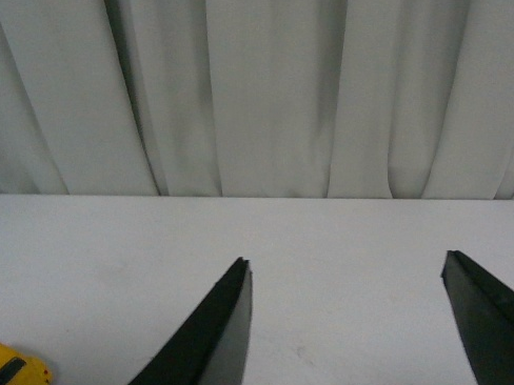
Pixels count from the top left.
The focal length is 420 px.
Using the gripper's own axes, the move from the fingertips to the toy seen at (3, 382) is 22.4 cm left, 22.2 cm down and 11.1 cm forward.
